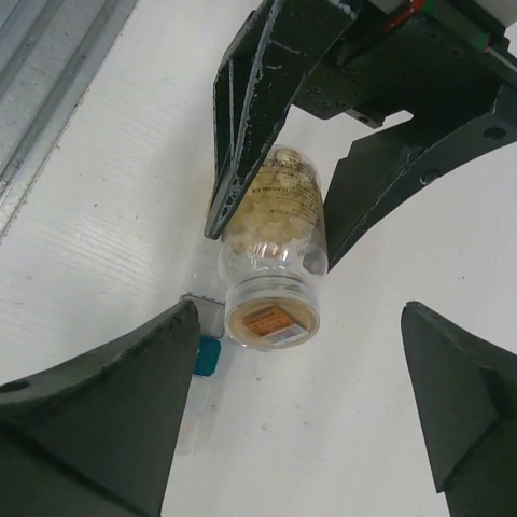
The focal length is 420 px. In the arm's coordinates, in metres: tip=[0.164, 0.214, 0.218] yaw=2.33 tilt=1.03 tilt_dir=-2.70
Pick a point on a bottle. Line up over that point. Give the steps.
Bottle: pixel (274, 252)
Spot straight below the gripper: (284, 309)
Error right in the picture ≈ -0.001 m
Error up in the picture ≈ 0.023 m
Picture right, in the arm's axes = (cos(yaw), sin(yaw)) = (cos(2.33), sin(2.33)) = (-0.688, 0.725)
Picture up, in the arm's axes = (-sin(yaw), cos(yaw)) = (-0.725, -0.688)
Move = error right · picture right + error up · picture up = -0.001 · (-0.688, 0.725) + 0.023 · (-0.725, -0.688) = (-0.016, -0.017) m
New position = tip + move = (0.164, 0.214) + (-0.016, -0.017) = (0.148, 0.197) m
Distance to move = √((-0.016)² + (-0.017)²) = 0.023 m
Already lined up (within 0.02 m)? 0.023 ≥ 0.02, so no
